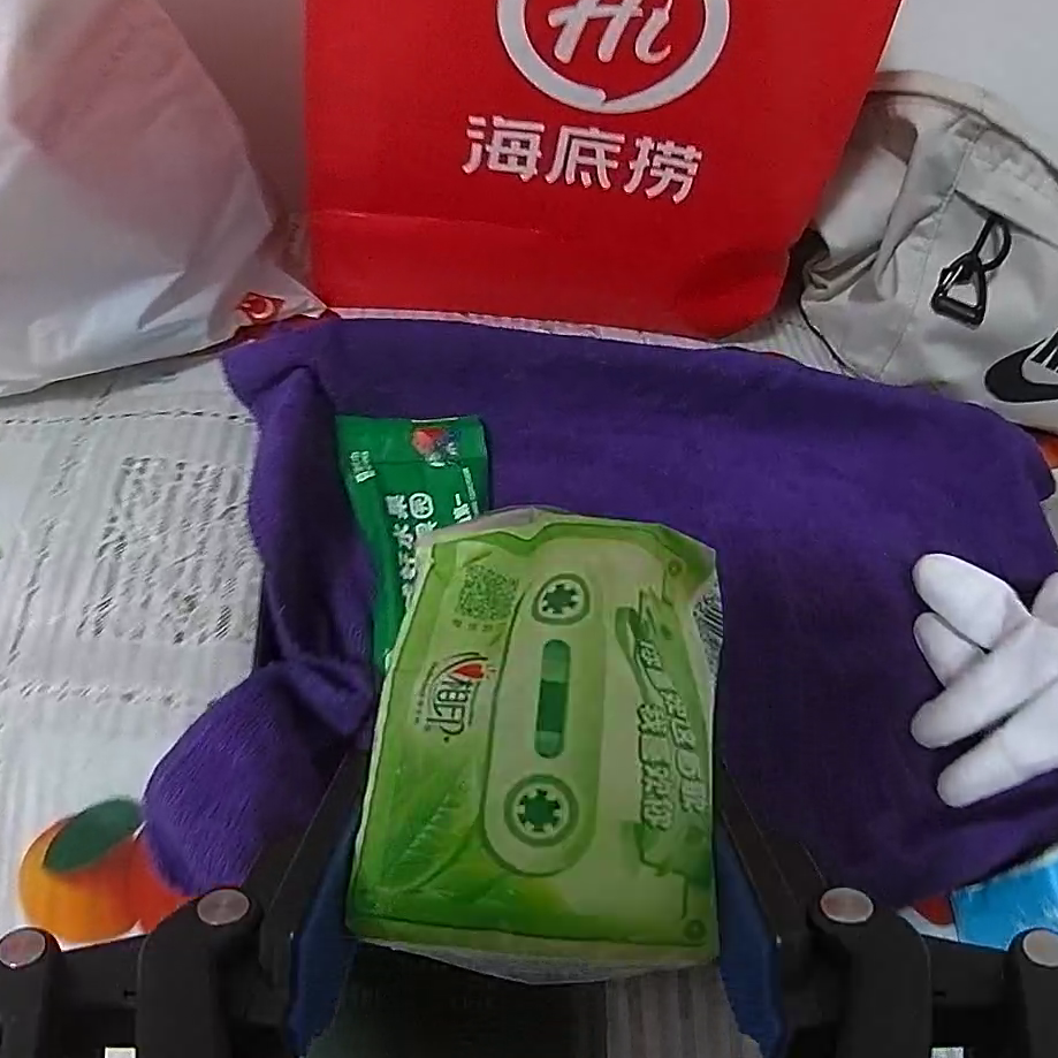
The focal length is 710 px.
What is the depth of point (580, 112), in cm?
23.0
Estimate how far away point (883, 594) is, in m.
0.266
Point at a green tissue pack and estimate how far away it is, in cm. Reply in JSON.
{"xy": [545, 737], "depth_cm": 10.0}
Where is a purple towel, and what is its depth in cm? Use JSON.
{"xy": [775, 530], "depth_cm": 27.5}
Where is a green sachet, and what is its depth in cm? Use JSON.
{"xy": [418, 495], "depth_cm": 24.5}
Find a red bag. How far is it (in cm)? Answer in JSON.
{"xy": [602, 58], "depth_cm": 20.8}
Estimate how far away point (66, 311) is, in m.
0.209
